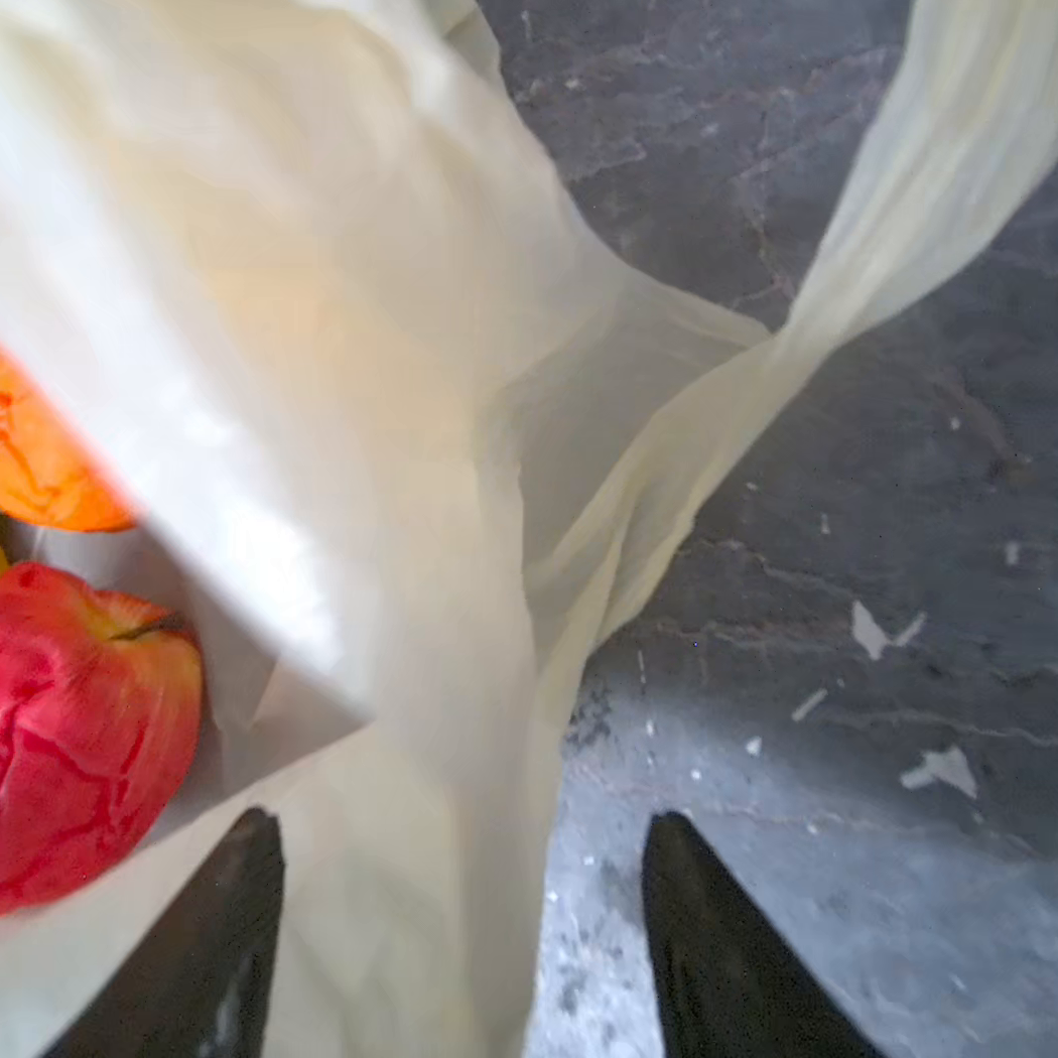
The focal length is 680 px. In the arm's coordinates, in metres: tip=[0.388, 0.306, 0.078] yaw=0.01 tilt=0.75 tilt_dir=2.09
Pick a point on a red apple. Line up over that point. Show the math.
Red apple: pixel (20, 739)
Spot straight below the gripper: (570, 743)
Error right in the picture ≈ -0.103 m
Error up in the picture ≈ 0.003 m
Picture right, in the arm's axes = (cos(yaw), sin(yaw)) = (cos(0.01), sin(0.01)) = (1.000, 0.010)
Picture up, in the arm's axes = (-sin(yaw), cos(yaw)) = (-0.010, 1.000)
Move = error right · picture right + error up · picture up = -0.103 · (1.000, 0.010) + 0.003 · (-0.010, 1.000) = (-0.103, 0.002) m
Target = tip + move = (0.388, 0.306) + (-0.103, 0.002) = (0.285, 0.308) m
Length of the move = √((-0.103)² + 0.002²) = 0.103 m
Lined up to begin with (within 0.02 m)? 0.103 ≥ 0.02, so no
